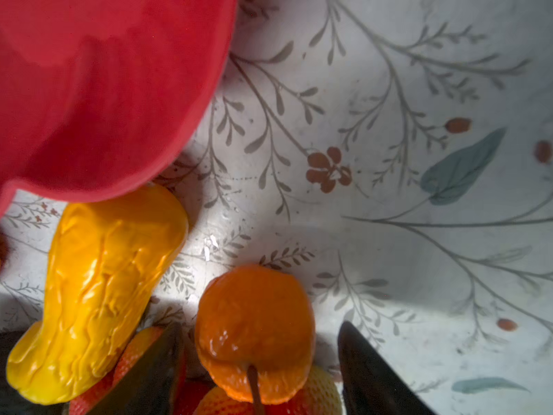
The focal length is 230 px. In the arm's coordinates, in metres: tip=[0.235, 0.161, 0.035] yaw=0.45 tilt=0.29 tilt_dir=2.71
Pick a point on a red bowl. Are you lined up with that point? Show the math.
Red bowl: pixel (78, 85)
Where the gripper would land: (269, 292)
Offset right in the image ~ -0.076 m
Offset up in the image ~ 0.092 m
Image right, in the arm's axes = (cos(yaw), sin(yaw)) = (cos(0.45), sin(0.45)) = (0.900, 0.435)
Image up, in the arm's axes = (-sin(yaw), cos(yaw)) = (-0.435, 0.900)
Move = offset right * image right + offset up * image up = -0.076 * (0.900, 0.435) + 0.092 * (-0.435, 0.900) = (-0.108, 0.050) m
New position = tip + move = (0.235, 0.161) + (-0.108, 0.050) = (0.127, 0.211) m
Length of the move = sqrt((-0.108)**2 + 0.050**2) = 0.119 m
Lined up (within 0.02 m)? 0.119 >= 0.02, so no
